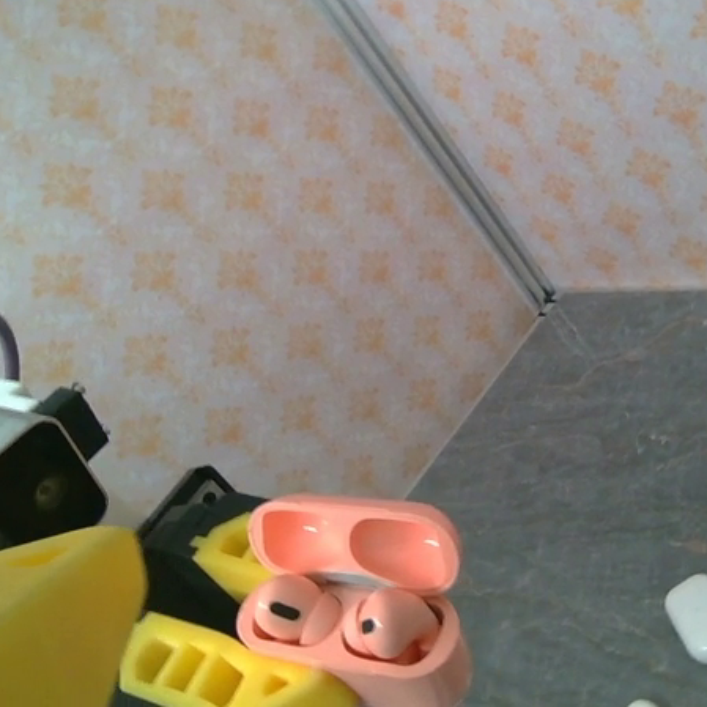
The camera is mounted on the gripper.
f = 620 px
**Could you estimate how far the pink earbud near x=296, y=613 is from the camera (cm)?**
15.2cm.

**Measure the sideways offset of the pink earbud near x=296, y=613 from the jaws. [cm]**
Left by 3.6cm.

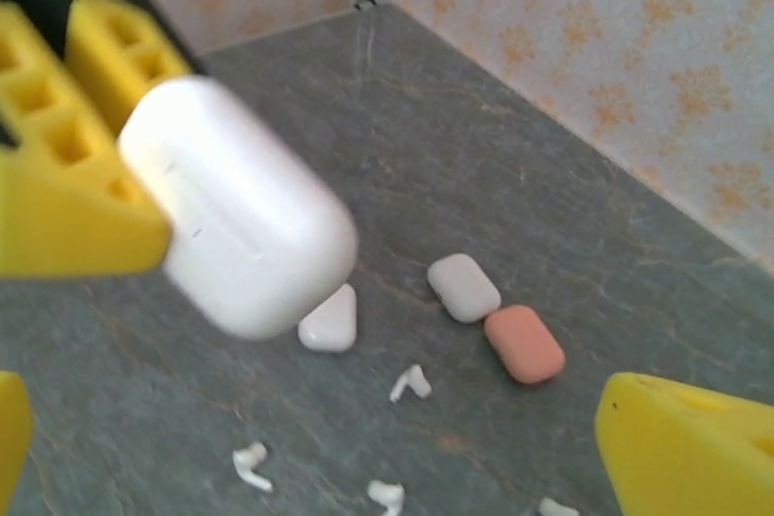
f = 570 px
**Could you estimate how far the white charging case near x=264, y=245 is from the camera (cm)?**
11.7cm.

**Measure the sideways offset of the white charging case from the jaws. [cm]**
Left by 1.0cm.

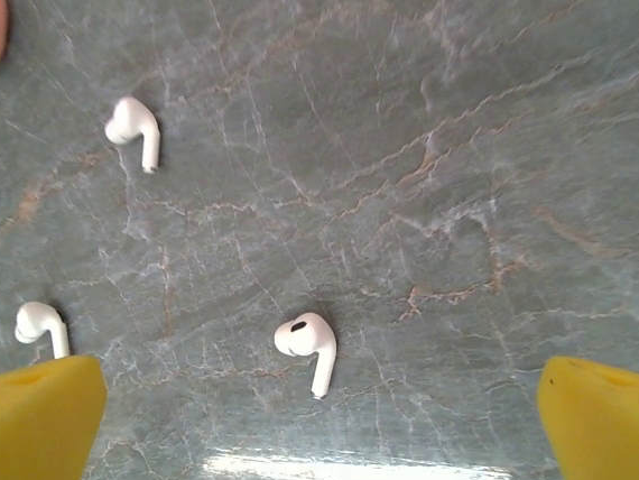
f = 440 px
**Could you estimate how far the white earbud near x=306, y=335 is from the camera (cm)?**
15.9cm.

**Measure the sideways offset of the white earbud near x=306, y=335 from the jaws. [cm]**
Left by 0.5cm.

